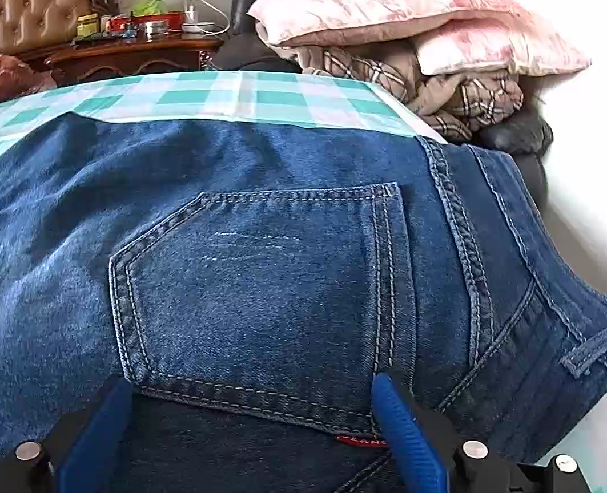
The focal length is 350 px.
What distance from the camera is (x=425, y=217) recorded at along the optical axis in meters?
0.177

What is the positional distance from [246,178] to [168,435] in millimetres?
146

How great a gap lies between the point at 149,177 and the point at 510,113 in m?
0.878

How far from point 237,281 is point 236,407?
55 millimetres

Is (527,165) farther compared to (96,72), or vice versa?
(96,72)

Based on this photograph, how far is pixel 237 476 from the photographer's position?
0.290 feet

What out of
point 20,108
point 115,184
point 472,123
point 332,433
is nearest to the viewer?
point 332,433

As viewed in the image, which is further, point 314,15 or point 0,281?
point 314,15

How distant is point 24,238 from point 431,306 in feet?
0.688

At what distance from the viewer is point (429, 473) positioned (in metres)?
0.067

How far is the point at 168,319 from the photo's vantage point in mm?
126

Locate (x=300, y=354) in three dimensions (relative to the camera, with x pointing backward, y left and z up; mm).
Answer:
(-119, 1, -37)

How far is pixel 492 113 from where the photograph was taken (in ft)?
2.398

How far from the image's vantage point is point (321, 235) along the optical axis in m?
0.167

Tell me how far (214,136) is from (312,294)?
5.70 inches

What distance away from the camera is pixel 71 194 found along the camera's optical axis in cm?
17.4

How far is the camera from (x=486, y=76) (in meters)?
0.689

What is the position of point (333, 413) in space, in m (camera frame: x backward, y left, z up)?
(-0.107, -0.011, -0.054)

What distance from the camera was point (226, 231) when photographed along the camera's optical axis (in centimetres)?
16.6

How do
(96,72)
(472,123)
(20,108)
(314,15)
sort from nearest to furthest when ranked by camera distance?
(20,108)
(314,15)
(472,123)
(96,72)

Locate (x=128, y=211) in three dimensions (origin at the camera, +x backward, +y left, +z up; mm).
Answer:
(-173, 93, 21)

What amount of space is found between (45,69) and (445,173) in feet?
4.989
